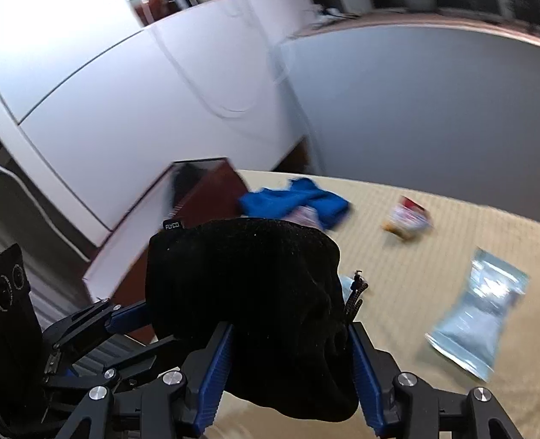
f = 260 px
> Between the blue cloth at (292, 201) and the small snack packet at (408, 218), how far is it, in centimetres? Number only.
14.5
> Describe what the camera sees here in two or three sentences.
A robot gripper with black and blue fingers holds a bunched-up black fabric item above a light wooden-looking table. On the table are a crumpled blue cloth, a small red and yellow packet and a shiny silvery packet, with a dark red box at the left. Pale panels stand behind the table.
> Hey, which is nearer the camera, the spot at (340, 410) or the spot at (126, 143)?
spot at (340, 410)
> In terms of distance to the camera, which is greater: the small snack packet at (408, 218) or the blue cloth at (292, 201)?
blue cloth
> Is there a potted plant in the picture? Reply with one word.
No
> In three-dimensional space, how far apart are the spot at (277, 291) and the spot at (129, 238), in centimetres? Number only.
47.1
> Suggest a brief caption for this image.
Robot gripper holding black fabric
